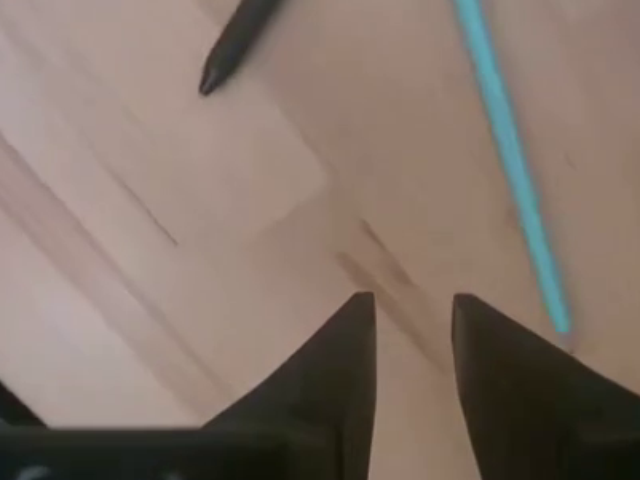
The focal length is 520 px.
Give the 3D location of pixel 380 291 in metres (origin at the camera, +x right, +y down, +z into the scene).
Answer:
(0.024, 0.020, 0.201)

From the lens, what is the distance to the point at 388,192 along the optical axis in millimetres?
186

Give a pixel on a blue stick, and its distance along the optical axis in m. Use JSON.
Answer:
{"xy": [506, 121], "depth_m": 0.167}

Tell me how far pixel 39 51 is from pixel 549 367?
0.197 metres

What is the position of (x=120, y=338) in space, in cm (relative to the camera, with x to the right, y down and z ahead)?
(-8.5, 4.2, 23.3)

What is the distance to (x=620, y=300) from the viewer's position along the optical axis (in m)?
0.184

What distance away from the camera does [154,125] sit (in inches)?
7.63

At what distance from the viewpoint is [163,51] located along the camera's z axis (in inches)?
7.20

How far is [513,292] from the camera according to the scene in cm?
19.1

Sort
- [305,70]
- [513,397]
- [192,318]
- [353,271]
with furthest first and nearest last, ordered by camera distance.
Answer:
[192,318] > [353,271] > [305,70] > [513,397]

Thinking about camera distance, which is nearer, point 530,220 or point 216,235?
point 530,220

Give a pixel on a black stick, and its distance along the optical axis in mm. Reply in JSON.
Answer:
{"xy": [249, 26], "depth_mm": 169}

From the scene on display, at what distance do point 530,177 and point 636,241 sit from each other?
1.81 inches

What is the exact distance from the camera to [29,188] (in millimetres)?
213

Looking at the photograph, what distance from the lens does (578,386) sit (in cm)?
6.3

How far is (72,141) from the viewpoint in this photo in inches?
7.95

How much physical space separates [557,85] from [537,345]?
0.385ft

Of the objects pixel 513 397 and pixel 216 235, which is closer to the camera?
pixel 513 397

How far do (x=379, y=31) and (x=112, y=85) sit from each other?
9.7cm
